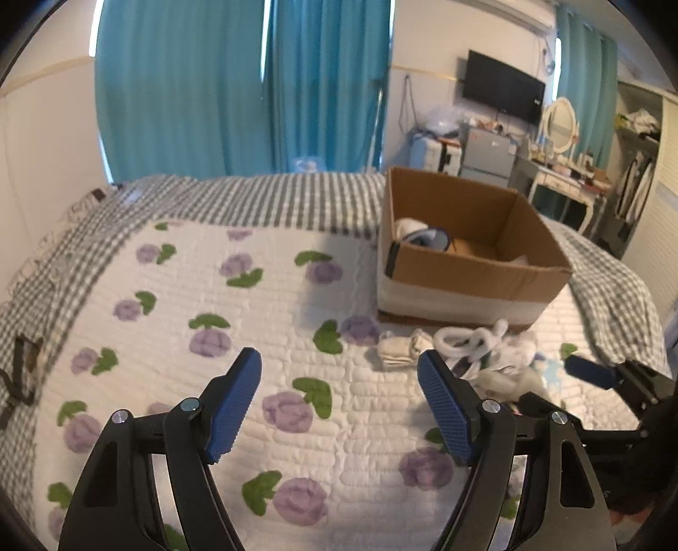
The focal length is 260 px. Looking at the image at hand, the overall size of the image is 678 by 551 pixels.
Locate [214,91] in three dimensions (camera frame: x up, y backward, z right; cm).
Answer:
(101.5, -98.3, -64.1)

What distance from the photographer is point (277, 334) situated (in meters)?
0.27

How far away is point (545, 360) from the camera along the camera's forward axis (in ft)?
0.73

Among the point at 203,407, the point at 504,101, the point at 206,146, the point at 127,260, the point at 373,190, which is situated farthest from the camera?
the point at 504,101

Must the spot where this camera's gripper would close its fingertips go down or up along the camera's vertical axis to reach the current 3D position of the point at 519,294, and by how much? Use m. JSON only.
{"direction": "up", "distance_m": 0.024}

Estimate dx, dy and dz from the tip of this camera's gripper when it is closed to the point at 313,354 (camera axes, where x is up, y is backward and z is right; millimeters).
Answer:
(-36, -126, -23)

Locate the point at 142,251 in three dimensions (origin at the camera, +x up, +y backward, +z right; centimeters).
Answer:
(5.1, -32.5, -30.4)

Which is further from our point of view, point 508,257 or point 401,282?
point 508,257

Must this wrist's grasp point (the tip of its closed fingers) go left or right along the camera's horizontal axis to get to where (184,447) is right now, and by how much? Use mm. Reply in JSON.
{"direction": "left", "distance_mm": 42}

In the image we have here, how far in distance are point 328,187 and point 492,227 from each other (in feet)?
1.02

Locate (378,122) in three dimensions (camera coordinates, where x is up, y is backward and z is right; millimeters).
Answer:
(1250, -1728, 326)

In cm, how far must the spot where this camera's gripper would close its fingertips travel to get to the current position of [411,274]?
12.4

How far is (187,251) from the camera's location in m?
0.35

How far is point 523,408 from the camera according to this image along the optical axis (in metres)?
0.13

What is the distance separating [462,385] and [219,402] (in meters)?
0.09

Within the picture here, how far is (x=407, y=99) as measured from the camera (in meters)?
1.54

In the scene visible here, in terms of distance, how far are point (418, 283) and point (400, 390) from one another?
0.336 ft

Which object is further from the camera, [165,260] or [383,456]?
[165,260]

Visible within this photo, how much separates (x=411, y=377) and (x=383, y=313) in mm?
75

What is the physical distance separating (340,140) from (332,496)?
213.2 centimetres

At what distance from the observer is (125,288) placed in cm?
28.0

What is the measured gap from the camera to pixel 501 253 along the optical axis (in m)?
0.37

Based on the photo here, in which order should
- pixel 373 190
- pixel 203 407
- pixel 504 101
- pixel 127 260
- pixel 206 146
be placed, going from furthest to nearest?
pixel 504 101, pixel 206 146, pixel 373 190, pixel 127 260, pixel 203 407

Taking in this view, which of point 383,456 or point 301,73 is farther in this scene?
point 301,73

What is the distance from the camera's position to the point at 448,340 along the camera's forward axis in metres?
0.24

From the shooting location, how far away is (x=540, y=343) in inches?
10.41

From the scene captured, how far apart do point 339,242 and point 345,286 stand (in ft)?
0.28
